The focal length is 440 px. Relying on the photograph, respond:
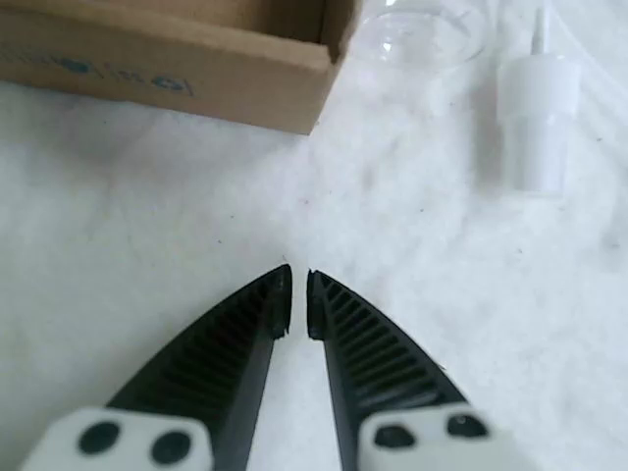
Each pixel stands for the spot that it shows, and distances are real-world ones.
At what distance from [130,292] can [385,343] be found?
0.083m

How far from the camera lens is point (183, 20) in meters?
0.089

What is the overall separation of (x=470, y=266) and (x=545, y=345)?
0.038m

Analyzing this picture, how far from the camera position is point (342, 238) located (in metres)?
0.146

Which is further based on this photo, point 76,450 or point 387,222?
point 387,222

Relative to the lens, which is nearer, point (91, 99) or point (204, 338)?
point (204, 338)

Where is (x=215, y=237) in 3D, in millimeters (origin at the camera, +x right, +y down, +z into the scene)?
(-35, 1, 142)

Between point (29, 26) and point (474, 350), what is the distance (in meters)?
0.151

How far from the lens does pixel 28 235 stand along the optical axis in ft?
0.446

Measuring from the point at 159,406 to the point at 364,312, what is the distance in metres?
0.054

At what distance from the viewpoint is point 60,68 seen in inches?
4.60

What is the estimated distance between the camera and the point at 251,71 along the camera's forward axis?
99 mm

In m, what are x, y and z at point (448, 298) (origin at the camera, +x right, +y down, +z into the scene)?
(0.042, 0.021, 0.149)

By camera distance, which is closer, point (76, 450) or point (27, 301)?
point (76, 450)

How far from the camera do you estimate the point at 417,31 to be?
5.89 inches

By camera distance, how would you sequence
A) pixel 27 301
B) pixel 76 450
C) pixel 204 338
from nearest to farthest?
pixel 76 450 < pixel 204 338 < pixel 27 301

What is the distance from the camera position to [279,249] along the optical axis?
0.144m

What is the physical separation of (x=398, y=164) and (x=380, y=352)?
7.2 cm

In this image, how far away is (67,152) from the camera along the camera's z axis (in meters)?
0.138

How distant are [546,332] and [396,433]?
0.099 meters

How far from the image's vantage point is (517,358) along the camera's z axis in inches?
5.95

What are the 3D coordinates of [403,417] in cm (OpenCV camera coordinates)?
(1.4, 3.2, 7.9)

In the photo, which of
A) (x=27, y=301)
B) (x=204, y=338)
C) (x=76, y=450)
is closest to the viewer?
(x=76, y=450)
